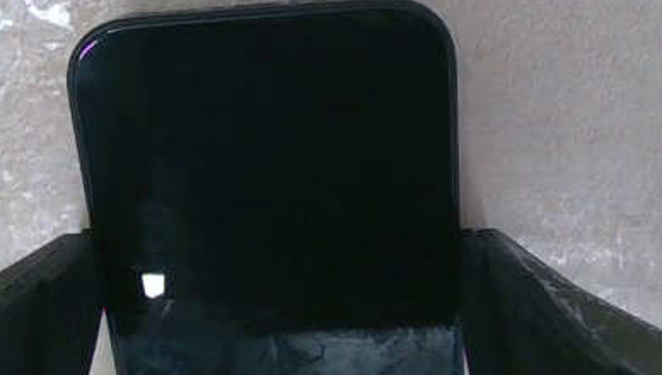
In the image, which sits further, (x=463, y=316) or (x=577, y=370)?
(x=463, y=316)

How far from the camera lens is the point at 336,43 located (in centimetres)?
13.0

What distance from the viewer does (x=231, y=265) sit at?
14.6 cm

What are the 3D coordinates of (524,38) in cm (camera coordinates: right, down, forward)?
(3.6, -2.8, 13.7)

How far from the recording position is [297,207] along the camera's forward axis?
0.463 ft

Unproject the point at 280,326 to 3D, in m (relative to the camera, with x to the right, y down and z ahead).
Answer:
(-0.010, 0.028, 0.151)

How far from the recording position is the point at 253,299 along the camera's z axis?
0.15m

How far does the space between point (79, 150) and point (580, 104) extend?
97 millimetres

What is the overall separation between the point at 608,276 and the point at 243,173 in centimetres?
8.0

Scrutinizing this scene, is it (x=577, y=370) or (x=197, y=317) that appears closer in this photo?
(x=577, y=370)

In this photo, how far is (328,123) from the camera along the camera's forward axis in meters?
0.14

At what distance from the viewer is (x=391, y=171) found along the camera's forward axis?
139mm

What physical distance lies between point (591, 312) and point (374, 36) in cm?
5.9

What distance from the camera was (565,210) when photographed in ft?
0.49

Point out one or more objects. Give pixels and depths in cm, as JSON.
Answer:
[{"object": "black phone", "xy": [272, 167], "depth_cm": 13.8}]

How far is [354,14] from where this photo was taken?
0.13m

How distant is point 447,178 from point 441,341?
1.40 inches

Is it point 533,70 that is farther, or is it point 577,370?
point 533,70
